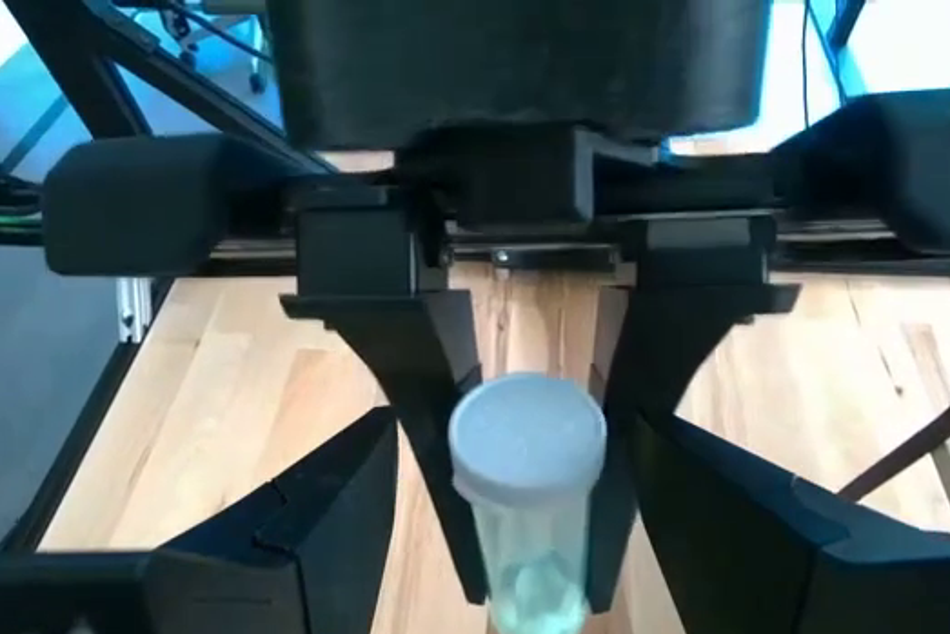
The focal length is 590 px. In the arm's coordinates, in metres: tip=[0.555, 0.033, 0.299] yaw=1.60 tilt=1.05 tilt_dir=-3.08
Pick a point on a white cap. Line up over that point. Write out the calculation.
White cap: pixel (529, 482)
Spot straight below the gripper: (521, 428)
Error right in the picture ≈ 0.000 m
Error up in the picture ≈ -0.014 m
Picture right, in the arm's axes = (cos(yaw), sin(yaw)) = (cos(1.60), sin(1.60)) = (-0.029, 1.000)
Picture up, in the arm's axes = (-sin(yaw), cos(yaw)) = (-1.000, -0.029)
Move = error right · picture right + error up · picture up = 0.000 · (-0.029, 1.000) + (-0.014) · (-1.000, -0.029) = (0.014, 0.000) m
Target = tip + move = (0.555, 0.033) + (0.014, 0.000) = (0.569, 0.033) m
Length of the move = √(0.014² + 0.000²) = 0.014 m
Lined up before the move (within 0.02 m)? 0.014 < 0.02, so yes
